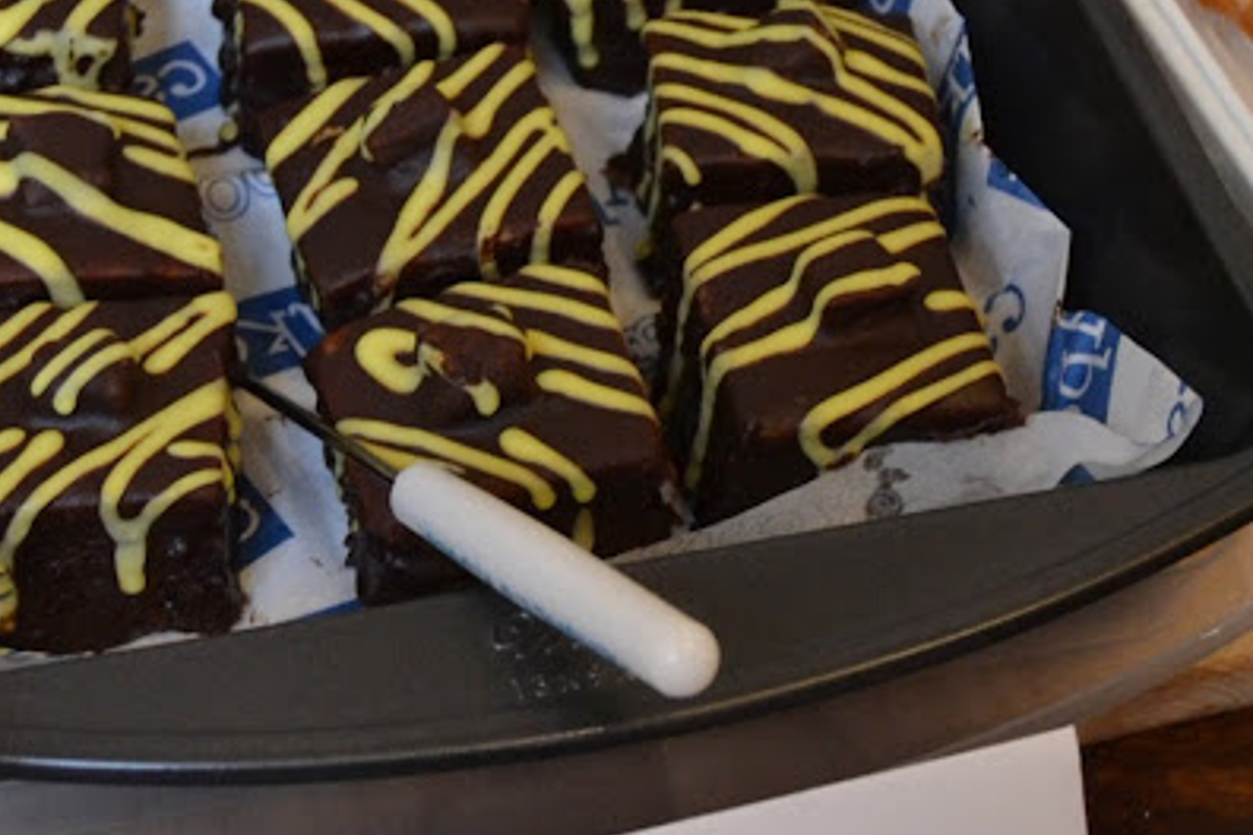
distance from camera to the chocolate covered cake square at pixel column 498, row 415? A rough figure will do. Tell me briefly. 543mm.
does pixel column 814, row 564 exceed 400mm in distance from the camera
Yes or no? Yes
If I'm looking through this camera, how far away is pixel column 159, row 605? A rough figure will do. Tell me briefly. Roughly 554mm from the viewpoint.
